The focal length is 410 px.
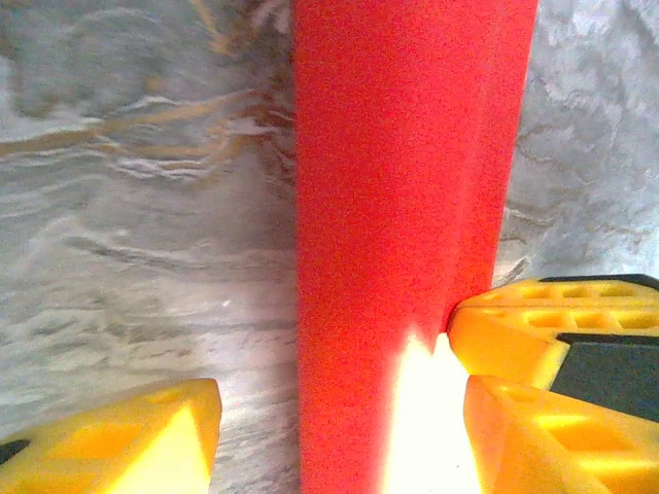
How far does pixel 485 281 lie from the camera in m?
0.14

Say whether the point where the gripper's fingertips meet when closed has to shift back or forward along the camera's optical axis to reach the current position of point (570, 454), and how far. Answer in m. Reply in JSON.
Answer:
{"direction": "back", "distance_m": 0.034}

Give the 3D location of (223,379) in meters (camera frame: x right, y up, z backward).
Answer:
(-0.028, -0.034, -0.103)

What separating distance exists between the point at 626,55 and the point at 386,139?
0.12 m

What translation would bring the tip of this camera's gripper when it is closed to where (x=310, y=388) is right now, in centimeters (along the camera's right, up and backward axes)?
(-0.8, -0.4, -1.8)

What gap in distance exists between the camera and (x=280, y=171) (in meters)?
0.09

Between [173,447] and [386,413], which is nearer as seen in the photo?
[173,447]

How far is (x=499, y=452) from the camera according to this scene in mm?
74

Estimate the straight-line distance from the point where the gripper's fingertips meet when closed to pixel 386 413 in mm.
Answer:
27

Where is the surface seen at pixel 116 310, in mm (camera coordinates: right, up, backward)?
(-45, -13, -83)

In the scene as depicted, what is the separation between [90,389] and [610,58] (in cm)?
18.3

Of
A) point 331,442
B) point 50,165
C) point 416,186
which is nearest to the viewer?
point 50,165

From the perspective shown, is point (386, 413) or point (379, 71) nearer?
point (379, 71)

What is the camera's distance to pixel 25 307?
7.4 cm

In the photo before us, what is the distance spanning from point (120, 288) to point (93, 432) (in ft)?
0.09

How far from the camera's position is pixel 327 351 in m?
0.10

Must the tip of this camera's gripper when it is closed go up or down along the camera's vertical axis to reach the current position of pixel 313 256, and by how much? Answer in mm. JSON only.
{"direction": "up", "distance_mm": 33}

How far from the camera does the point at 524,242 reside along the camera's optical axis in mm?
151

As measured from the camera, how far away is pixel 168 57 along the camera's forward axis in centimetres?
7.1

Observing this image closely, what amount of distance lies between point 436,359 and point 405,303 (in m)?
0.05

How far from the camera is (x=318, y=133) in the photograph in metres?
0.08

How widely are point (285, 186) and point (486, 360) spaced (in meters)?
0.08

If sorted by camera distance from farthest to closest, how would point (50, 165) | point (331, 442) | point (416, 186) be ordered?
point (331, 442), point (416, 186), point (50, 165)

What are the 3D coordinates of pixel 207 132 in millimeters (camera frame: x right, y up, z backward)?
(-25, 23, -80)

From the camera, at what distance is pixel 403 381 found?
4.47 inches

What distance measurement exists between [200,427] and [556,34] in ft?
0.47

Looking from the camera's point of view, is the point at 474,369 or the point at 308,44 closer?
the point at 308,44
